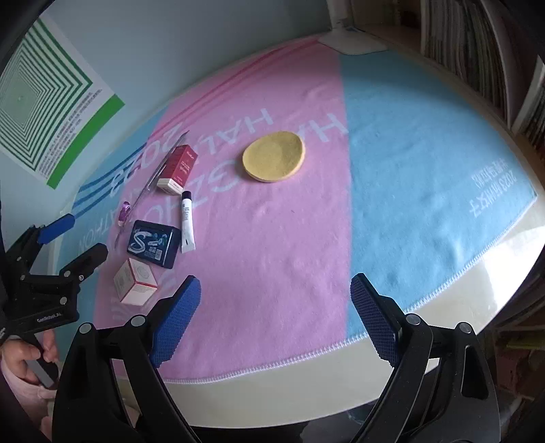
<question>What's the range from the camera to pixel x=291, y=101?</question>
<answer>281 millimetres.</answer>
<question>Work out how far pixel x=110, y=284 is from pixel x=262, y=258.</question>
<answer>281 millimetres.</answer>
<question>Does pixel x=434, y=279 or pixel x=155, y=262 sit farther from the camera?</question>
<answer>Pixel x=155, y=262.</answer>
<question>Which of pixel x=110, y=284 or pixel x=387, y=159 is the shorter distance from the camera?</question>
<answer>Pixel x=387, y=159.</answer>
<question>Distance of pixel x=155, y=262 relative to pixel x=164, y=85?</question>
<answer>485 millimetres.</answer>
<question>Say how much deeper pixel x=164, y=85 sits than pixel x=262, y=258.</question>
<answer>213 millimetres.</answer>
